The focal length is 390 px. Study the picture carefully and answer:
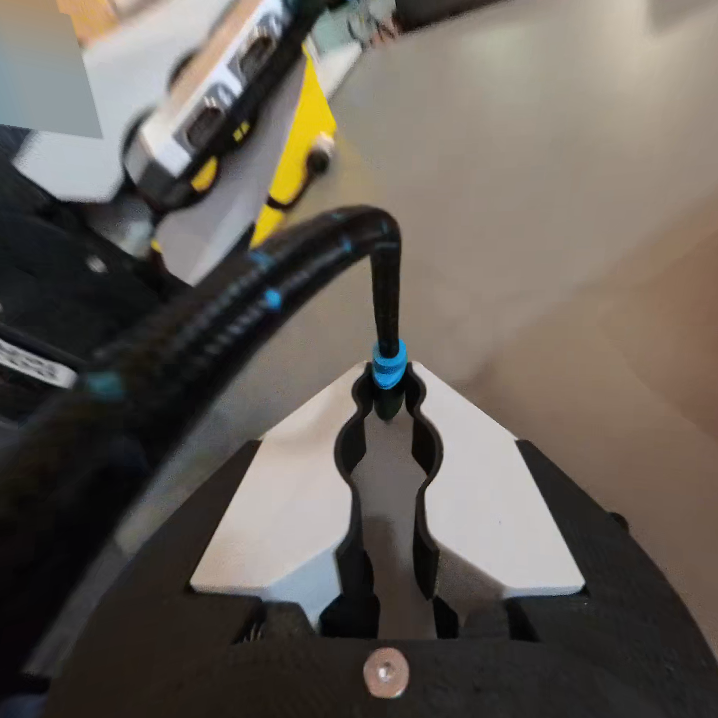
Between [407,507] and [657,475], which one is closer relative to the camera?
[657,475]

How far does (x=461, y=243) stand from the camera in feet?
0.813

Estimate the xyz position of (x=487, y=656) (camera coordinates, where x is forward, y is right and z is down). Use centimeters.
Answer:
(4.6, 1.7, 3.9)

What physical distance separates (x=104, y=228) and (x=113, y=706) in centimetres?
17.9

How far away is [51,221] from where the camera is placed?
0.167 meters

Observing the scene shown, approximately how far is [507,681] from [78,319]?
0.666ft

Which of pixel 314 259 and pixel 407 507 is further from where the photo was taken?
pixel 407 507

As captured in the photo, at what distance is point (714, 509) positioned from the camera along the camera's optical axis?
0.370ft

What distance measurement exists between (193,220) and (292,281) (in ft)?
0.458

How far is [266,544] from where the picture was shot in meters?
0.069

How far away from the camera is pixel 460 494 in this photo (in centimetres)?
7.7

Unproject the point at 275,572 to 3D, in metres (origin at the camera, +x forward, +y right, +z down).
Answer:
(0.064, -0.014, 0.036)

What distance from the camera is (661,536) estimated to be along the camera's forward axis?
11.6 centimetres

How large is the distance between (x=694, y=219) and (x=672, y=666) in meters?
0.201

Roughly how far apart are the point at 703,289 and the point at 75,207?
0.255 metres

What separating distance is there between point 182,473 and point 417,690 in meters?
0.245

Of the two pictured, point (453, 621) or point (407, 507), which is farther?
point (407, 507)

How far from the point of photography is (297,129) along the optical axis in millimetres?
400

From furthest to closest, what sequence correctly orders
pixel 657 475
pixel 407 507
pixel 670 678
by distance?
1. pixel 407 507
2. pixel 657 475
3. pixel 670 678

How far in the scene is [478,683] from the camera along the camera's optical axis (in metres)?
0.044

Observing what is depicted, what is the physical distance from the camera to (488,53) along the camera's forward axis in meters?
0.373

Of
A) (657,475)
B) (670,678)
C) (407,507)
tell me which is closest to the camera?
(670,678)

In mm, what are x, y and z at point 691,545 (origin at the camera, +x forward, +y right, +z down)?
(110, 106, 59)
